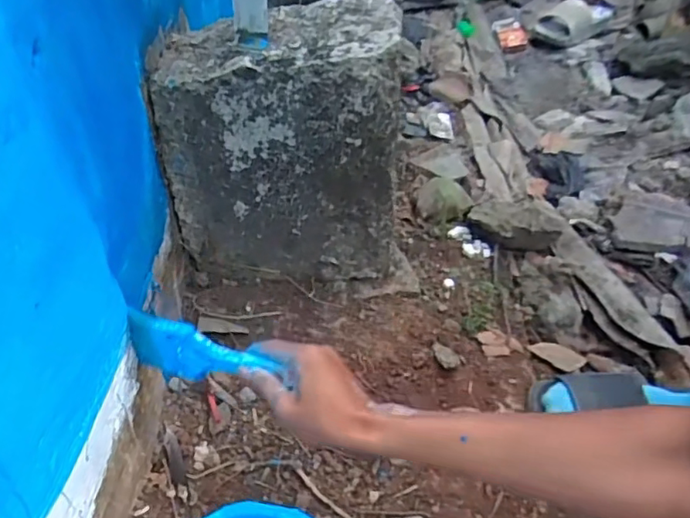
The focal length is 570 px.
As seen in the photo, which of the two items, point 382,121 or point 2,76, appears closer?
point 2,76

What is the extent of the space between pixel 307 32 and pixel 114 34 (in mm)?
228

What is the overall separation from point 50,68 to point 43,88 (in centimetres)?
2.1

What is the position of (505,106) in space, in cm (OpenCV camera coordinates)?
(32.7, -32.1, 127.7)

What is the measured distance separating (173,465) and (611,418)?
0.429m

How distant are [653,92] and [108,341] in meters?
1.220

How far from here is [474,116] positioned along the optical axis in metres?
1.192

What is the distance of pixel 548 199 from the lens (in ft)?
3.445

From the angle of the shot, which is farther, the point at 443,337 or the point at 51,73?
the point at 443,337

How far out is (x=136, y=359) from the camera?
0.593 m

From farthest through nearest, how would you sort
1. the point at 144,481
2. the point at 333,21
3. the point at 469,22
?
the point at 469,22
the point at 333,21
the point at 144,481

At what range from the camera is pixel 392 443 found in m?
0.460

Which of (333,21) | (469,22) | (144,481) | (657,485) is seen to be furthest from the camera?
(469,22)

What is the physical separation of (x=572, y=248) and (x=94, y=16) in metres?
0.740

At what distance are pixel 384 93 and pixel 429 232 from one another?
0.328 m

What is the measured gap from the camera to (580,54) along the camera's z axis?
55.86 inches

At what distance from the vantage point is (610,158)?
1132mm

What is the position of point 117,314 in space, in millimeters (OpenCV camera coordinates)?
(-226, 55, 538)

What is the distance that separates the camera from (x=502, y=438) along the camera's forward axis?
0.440 meters

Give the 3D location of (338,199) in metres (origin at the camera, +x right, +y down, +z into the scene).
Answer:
(-0.012, -0.071, 0.702)

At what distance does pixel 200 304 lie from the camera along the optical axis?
0.741 meters

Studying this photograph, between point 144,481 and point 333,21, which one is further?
point 333,21

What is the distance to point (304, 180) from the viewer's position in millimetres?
684
